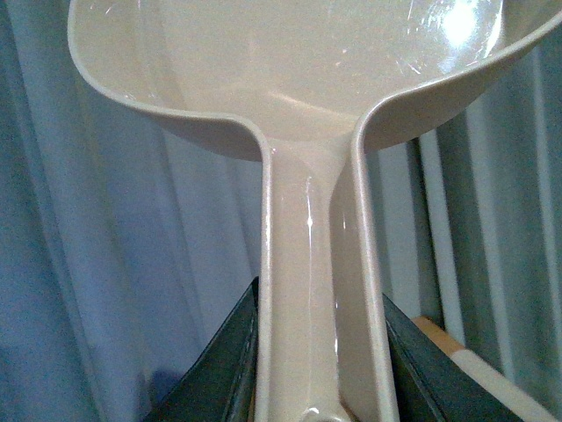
in the picture how much farther away point [29, 303] is than the pan at pixel [290, 71]
Measure in cm. Write numbers in words. -> forty centimetres
At what distance from the camera does point [59, 349] appear, in cm? Write numbers in words. -> sixty-one centimetres
What's the length of the vector from the pan at pixel [290, 71] to point [284, 389], in cm? Write numbers in words. -> fifteen centimetres
Between point [209, 252] and point [29, 303], how far is it, in cm? Write numbers in words. -> thirty-one centimetres
What's the length of the vector from point [59, 349] to point [255, 374], in cm? Write numbers in words. -> sixty-nine centimetres
What is the Euclidean distance between point [399, 44] and point [292, 96], in cm? Write numbers in words. -> six centimetres
Give the depth of point [255, 374] relative to the camera. Measure in cm. Write numbers in words. -> seven centimetres
depth of point [292, 96]
Measure in cm. Write numbers in words. -> eighteen centimetres
